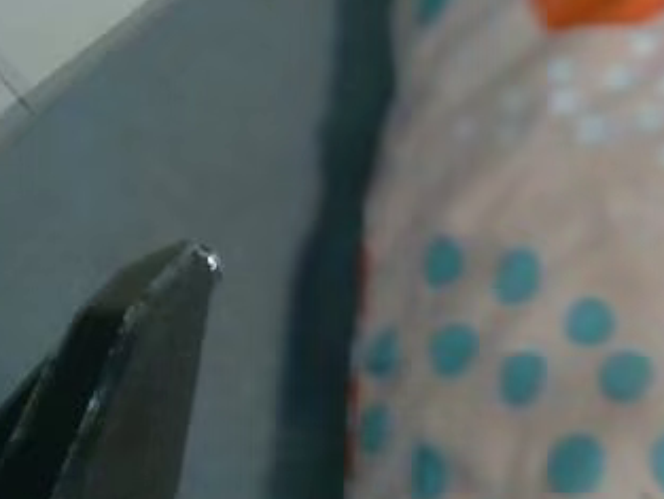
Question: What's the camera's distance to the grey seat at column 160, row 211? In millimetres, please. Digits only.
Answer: 331

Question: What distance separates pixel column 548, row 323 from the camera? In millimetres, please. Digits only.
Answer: 206

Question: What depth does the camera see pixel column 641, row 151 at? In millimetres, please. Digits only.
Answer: 223

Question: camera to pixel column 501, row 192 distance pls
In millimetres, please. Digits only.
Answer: 233

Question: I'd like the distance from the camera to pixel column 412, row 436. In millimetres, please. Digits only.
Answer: 211

